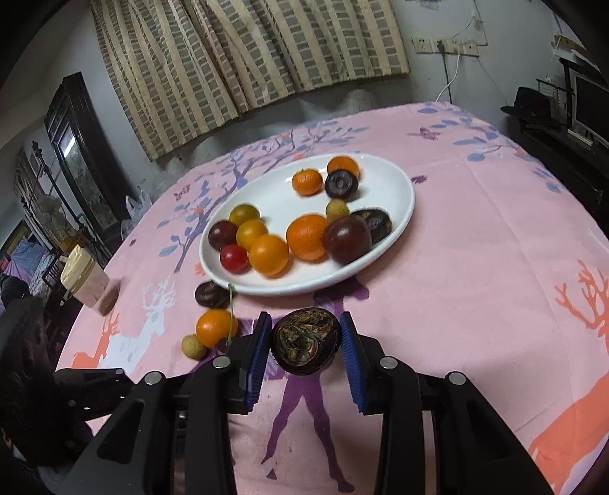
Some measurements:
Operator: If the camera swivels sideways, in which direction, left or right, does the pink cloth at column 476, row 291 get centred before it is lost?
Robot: right
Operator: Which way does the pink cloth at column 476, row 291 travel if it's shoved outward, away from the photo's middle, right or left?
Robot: right
